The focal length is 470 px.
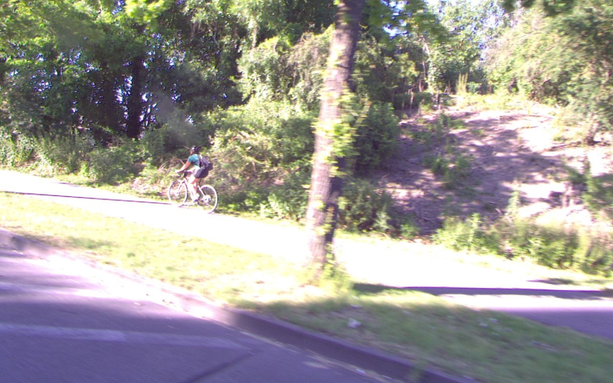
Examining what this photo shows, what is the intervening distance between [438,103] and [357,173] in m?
6.24

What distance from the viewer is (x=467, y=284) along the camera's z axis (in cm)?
774

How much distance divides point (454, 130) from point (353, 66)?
11991 mm

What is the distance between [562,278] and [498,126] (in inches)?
351

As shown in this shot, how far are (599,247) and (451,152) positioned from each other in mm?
5616

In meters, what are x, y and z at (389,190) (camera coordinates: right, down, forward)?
(2.14, -0.03, 12.54)

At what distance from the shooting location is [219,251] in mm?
7875

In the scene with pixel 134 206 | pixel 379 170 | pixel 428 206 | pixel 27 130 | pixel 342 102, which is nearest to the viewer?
pixel 342 102

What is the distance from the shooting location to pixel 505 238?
38.9ft

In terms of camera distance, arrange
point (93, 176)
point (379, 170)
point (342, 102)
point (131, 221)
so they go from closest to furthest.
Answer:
point (342, 102)
point (131, 221)
point (379, 170)
point (93, 176)

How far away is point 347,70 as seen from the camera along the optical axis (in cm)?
585

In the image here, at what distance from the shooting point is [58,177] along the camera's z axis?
16256mm

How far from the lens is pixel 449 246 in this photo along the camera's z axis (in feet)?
36.4

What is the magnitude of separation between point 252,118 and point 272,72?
72.7 inches

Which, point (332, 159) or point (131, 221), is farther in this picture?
point (131, 221)

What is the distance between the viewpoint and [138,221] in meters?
9.72

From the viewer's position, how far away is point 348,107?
19.1 ft

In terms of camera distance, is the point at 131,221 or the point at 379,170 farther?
the point at 379,170

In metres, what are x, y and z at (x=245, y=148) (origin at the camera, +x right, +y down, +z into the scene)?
(-1.99, -1.36, 15.28)

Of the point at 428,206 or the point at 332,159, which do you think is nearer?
the point at 332,159

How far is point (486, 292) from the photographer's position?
7.34 meters

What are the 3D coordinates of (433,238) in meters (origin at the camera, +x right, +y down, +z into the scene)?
(3.04, 1.07, 11.62)

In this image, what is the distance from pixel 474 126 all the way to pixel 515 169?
121 inches
